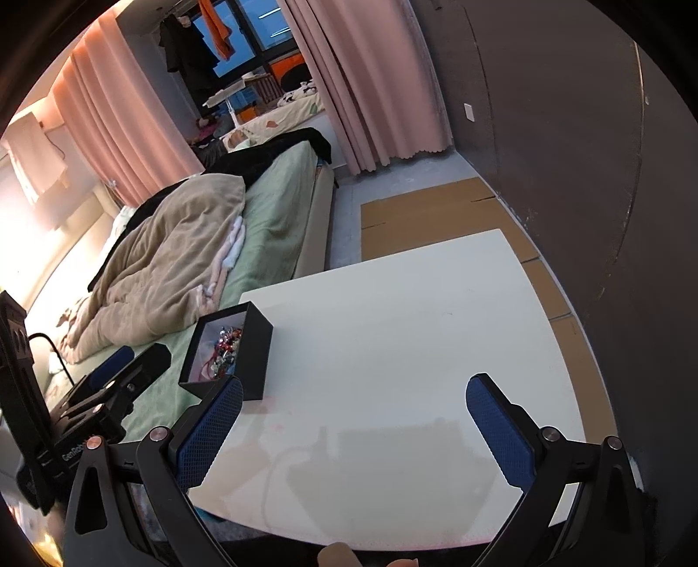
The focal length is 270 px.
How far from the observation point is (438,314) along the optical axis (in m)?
0.294

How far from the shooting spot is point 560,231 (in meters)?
0.613

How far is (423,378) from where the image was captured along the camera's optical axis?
0.253 meters

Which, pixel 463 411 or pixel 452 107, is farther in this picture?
pixel 452 107

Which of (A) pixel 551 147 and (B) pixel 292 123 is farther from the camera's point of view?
(B) pixel 292 123

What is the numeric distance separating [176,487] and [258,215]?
0.757 metres

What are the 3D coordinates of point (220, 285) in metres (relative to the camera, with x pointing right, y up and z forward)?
(-0.273, 0.029, 0.505)

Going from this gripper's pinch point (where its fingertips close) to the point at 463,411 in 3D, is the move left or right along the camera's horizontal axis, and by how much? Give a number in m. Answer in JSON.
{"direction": "right", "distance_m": 0.100}

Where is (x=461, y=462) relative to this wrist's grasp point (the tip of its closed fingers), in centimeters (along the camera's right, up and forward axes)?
(9.3, -10.3, 5.7)

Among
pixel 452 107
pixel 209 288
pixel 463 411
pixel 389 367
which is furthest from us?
pixel 452 107

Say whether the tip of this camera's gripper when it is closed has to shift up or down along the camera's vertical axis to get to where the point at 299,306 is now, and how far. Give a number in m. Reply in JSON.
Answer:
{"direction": "up", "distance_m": 0.027}

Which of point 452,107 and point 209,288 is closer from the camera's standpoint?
point 209,288

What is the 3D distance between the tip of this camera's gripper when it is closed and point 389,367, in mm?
155

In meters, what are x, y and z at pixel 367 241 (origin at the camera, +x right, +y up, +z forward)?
(0.067, 0.258, 1.174)

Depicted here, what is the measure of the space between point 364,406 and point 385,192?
1.370 meters

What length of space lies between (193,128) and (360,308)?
8.891ft

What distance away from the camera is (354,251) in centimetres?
116.8

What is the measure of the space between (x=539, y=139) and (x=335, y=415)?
86.8cm

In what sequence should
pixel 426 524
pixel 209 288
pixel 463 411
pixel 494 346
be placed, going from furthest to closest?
pixel 209 288 > pixel 494 346 > pixel 463 411 > pixel 426 524

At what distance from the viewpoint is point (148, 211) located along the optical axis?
70.6 centimetres

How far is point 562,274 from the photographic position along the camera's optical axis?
66.0 centimetres

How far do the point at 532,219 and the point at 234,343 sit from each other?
39.20 inches

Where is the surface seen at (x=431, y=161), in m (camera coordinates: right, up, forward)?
(0.500, 0.884, 1.501)

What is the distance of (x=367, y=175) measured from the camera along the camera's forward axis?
164.6 cm

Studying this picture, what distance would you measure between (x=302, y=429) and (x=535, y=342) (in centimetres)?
25.7

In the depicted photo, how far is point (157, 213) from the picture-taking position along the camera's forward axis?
0.656 m

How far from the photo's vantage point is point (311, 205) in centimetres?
101.5
